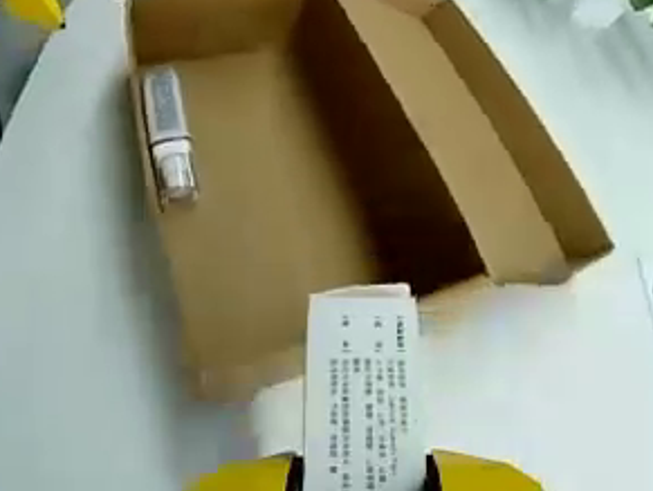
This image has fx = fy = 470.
1. Depth estimate for the spot at 436,261, please. (Unit: inches) No need to be exact. Use a full sentence.
The camera sees the spot at 436,261 at a depth of 11 inches.
2. I need the actual distance from the spot at 378,328 to the spot at 155,140, not the on-screen one. (Unit: inches) No need to be exact. Use a full sentence.
The distance from the spot at 378,328 to the spot at 155,140 is 10 inches.
3. What's the z-distance of the spot at 378,328 from the camera? (Unit: inches) No need to be exact. Use a full sentence.
The spot at 378,328 lies at roughly 5 inches from the camera.
4. Using depth, how far is the spot at 503,218 from the spot at 79,220? (Unit: inches) No need to be exact. Use a full sentence.
Going straight from the spot at 503,218 to the spot at 79,220 covers 11 inches.
5. What distance is the spot at 155,140 from the camera at? (Unit: inches) No need to be exact. Tell me briefly.
The spot at 155,140 sits 12 inches from the camera.
6. checking depth order, the spot at 456,93 or the spot at 79,220 nearer the camera? Use a full sentence.
Checking the spot at 456,93 against the spot at 79,220, the one with less depth is the spot at 79,220.
